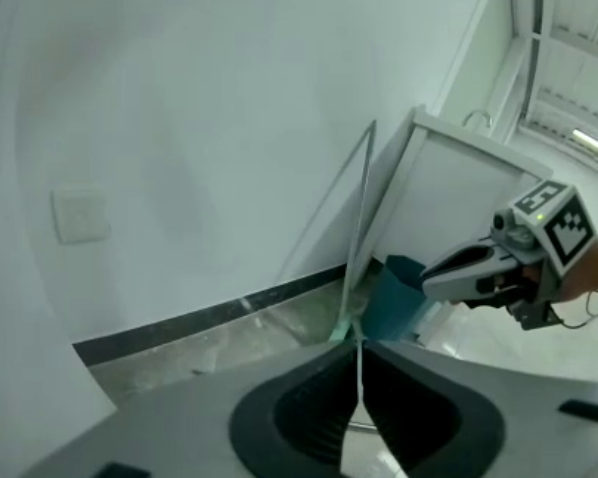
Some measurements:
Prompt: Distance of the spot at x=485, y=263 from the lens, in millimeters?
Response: 176 mm or so.

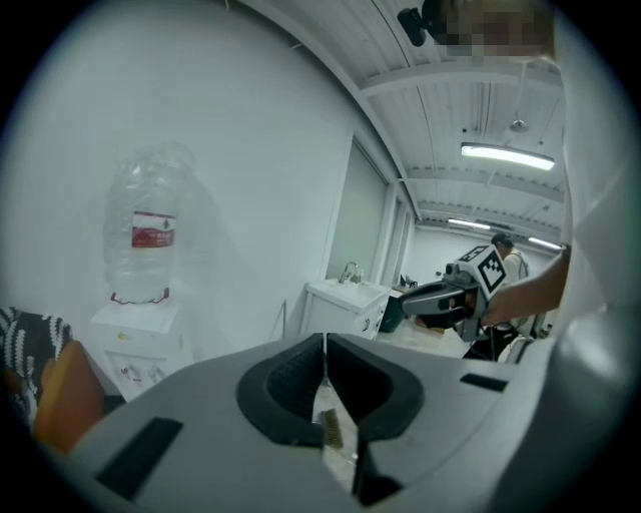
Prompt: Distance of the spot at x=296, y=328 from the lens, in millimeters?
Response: 1346 mm or so.

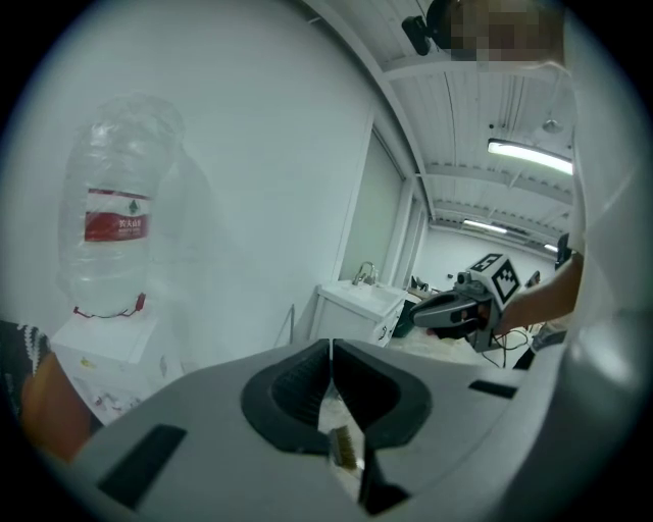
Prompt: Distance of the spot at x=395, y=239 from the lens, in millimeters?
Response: 2689 mm or so.

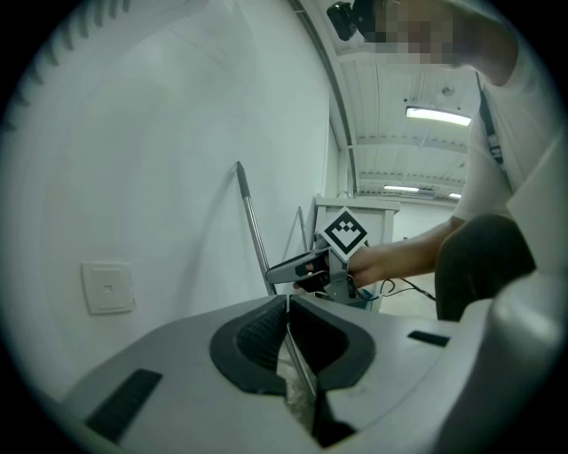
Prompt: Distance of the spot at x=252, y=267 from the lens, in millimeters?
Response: 433 mm or so.

